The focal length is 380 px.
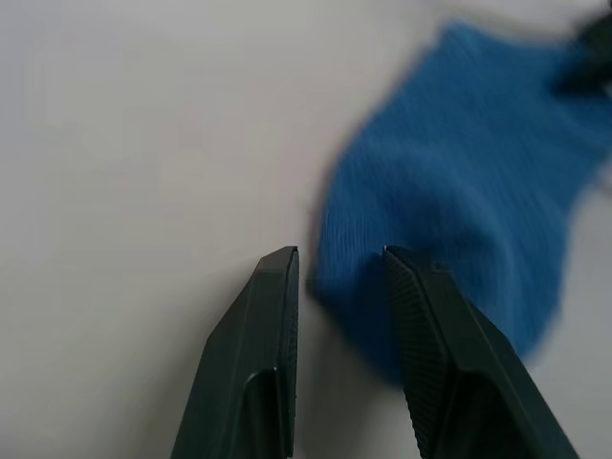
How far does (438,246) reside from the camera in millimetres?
100

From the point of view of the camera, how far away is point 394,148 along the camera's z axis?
108mm

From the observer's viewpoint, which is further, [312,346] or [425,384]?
[312,346]

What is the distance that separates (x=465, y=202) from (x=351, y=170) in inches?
1.25

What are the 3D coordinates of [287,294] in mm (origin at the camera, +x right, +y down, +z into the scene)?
(-4, 12, 71)

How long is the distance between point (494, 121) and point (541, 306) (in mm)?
68

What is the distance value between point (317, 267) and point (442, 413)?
45 millimetres

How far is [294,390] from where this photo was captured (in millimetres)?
73

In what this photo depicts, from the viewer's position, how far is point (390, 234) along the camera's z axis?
0.332 ft

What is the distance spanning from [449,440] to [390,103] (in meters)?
0.103

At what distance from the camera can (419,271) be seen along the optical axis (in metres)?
0.076

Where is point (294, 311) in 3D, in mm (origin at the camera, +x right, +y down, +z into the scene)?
(-3, 16, 76)

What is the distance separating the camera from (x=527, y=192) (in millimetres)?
114

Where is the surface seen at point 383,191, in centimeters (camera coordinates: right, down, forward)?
(2.1, -1.1, 10.2)

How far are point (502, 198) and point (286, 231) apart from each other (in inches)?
2.54

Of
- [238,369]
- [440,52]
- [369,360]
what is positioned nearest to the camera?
[238,369]

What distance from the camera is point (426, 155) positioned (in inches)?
4.31

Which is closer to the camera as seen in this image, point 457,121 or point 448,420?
point 448,420

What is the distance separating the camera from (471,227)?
9.7 centimetres

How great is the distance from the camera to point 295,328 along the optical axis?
0.256 feet

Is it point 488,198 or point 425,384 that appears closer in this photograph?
point 425,384

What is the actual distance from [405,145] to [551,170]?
0.195 feet

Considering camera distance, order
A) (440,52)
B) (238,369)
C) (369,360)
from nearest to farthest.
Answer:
(238,369) → (369,360) → (440,52)
